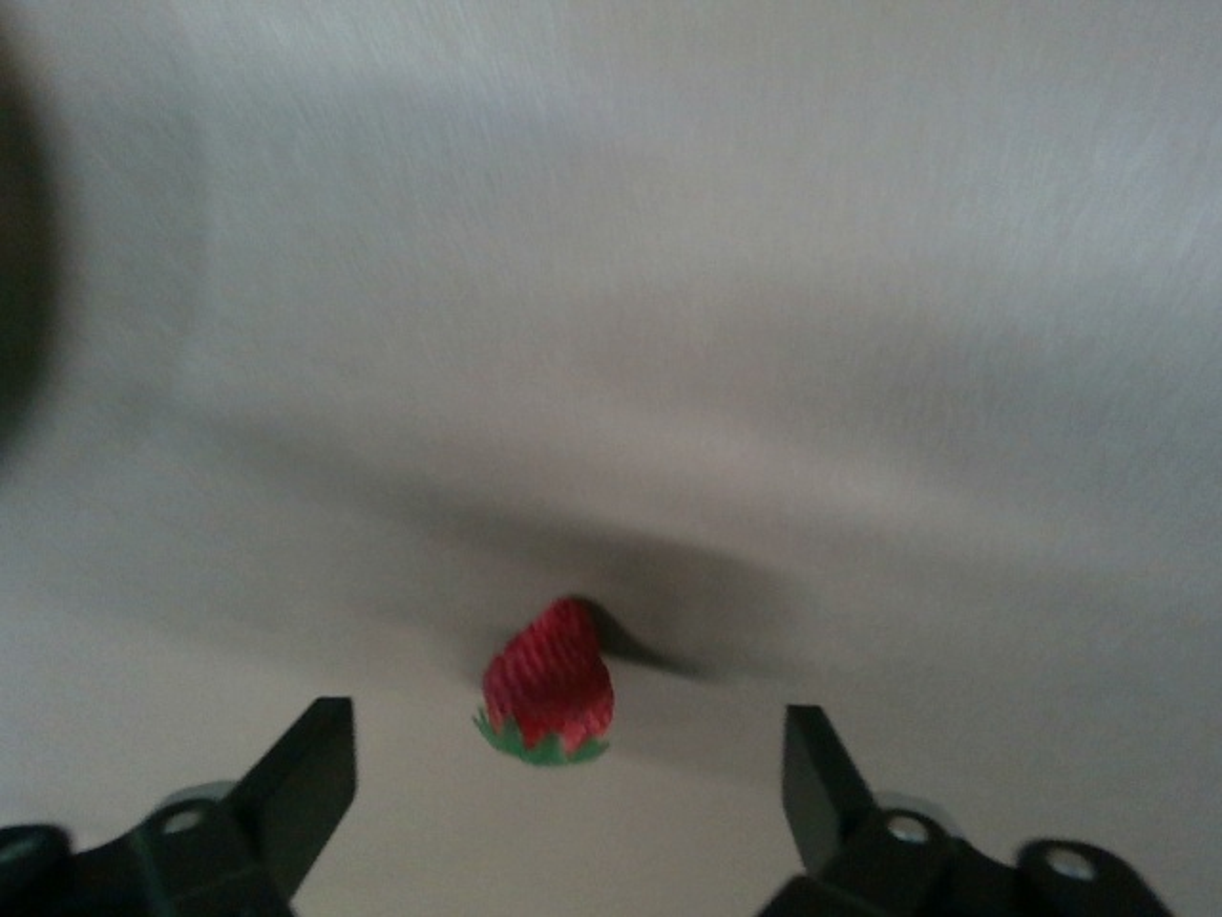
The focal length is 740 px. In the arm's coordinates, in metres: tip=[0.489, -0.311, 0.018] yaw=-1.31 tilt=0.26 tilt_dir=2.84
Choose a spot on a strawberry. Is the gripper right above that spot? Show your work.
Strawberry: pixel (548, 698)
Going straight down, the gripper lands at: (572, 741)
Error right in the picture ~ -0.004 m
Error up in the picture ~ 0.011 m
Picture right, in the arm's axes = (cos(yaw), sin(yaw)) = (cos(-1.31), sin(-1.31)) = (0.258, -0.966)
Picture up, in the arm's axes = (-sin(yaw), cos(yaw)) = (0.966, 0.258)
Move = error right * picture right + error up * picture up = -0.004 * (0.258, -0.966) + 0.011 * (0.966, 0.258) = (0.010, 0.007) m
Goal = tip + move = (0.489, -0.311) + (0.010, 0.007) = (0.499, -0.304) m
Distance to move = sqrt(0.010**2 + 0.007**2) = 0.012 m
Lined up (within 0.02 m)? 0.012 < 0.02, so yes
